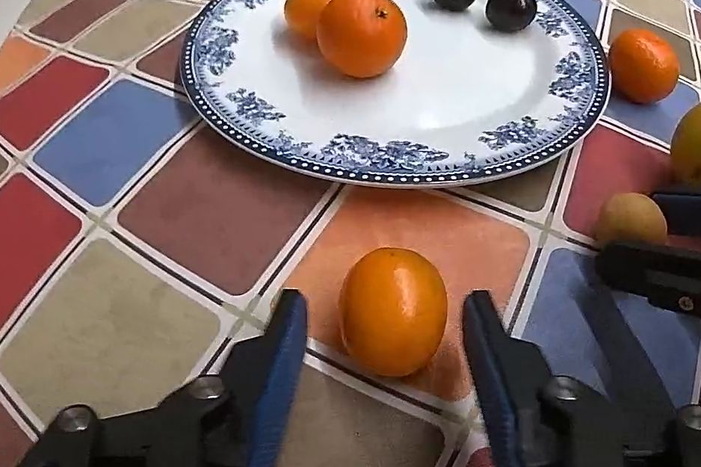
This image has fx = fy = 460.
**Who's closer to the camera, the blue-and-white plate seen at column 474, row 104 or the orange seen at column 391, row 297?**
The closer one is the orange.

**What's the actual width across the orange seen at column 391, row 297? (Unit: centimetres)**
2.8 cm, roughly.

